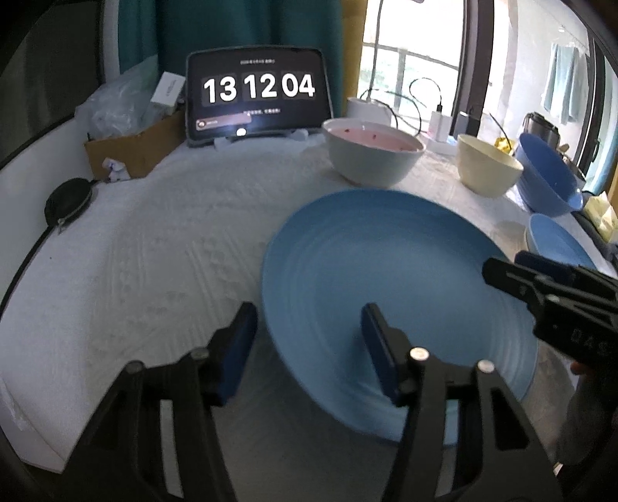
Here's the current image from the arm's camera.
Q1. Say how far the spot at pixel x=481, y=330 is from the spot at pixel x=446, y=244. Use inches.
A1. 3.3 inches

Q2. Of the spot at pixel x=209, y=60 and the spot at pixel x=446, y=244, which sits deeper in the scene?
A2. the spot at pixel x=209, y=60

Q3. Let me check the distance from the spot at pixel x=214, y=76 to the spot at pixel x=450, y=172. Use inches.
A3. 16.6 inches

Q4. Between the spot at pixel x=299, y=431 and the spot at pixel x=437, y=78, how far is it? Use inches.
A4. 94.6 inches

Q5. Which is more close to camera, the spot at pixel x=299, y=431 or the spot at pixel x=437, y=78?
A5. the spot at pixel x=299, y=431

Q6. What's the z-distance of the spot at pixel x=214, y=76 from the camera? Use inches.
A6. 11.5 inches

